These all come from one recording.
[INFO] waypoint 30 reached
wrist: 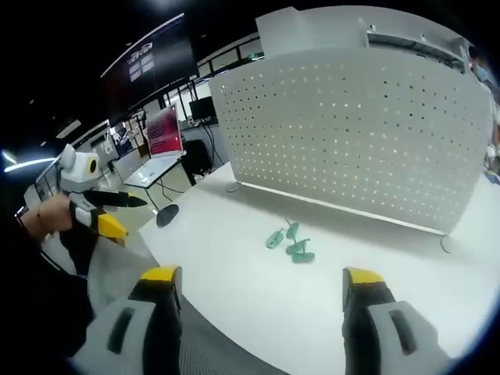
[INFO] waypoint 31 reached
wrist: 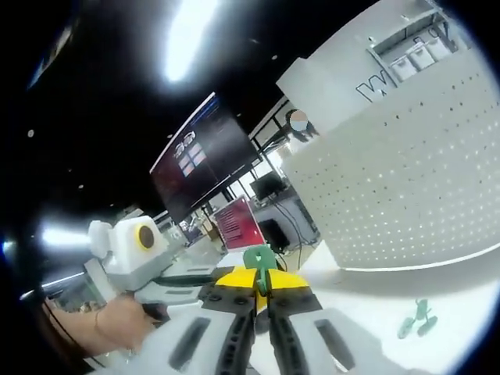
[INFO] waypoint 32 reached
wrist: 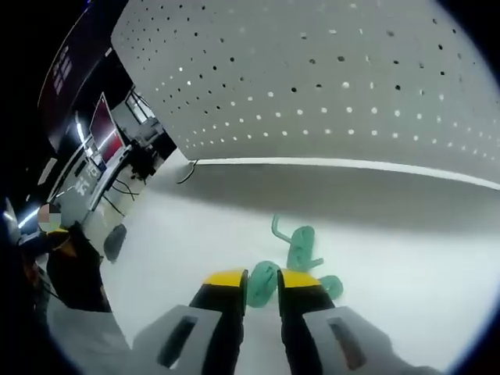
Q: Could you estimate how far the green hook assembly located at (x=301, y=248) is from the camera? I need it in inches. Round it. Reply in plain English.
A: In this image, the depth of the green hook assembly located at (x=301, y=248) is roughly 5 in.
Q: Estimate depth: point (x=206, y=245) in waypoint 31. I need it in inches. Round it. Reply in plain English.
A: Seen from the camera, point (x=206, y=245) in waypoint 31 lies at a depth of 168 in.
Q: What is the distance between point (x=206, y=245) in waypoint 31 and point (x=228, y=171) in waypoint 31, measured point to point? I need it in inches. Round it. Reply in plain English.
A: The straight-line distance between point (x=206, y=245) in waypoint 31 and point (x=228, y=171) in waypoint 31 is 166 in.
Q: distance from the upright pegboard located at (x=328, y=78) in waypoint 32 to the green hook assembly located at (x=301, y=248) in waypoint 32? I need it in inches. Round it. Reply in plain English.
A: As the crow flies, the upright pegboard located at (x=328, y=78) in waypoint 32 to the green hook assembly located at (x=301, y=248) in waypoint 32 is 6 in.
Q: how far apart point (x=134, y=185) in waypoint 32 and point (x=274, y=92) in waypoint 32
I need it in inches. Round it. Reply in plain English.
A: Straight-line distance, point (x=134, y=185) in waypoint 32 to point (x=274, y=92) in waypoint 32: 160 in.
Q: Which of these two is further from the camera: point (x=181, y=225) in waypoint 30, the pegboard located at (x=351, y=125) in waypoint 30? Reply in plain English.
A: Comparing point (x=181, y=225) in waypoint 30 with the pegboard located at (x=351, y=125) in waypoint 30, the object at greater depth is point (x=181, y=225) in waypoint 30.
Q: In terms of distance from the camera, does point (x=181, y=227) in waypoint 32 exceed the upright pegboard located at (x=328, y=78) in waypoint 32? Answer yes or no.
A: yes
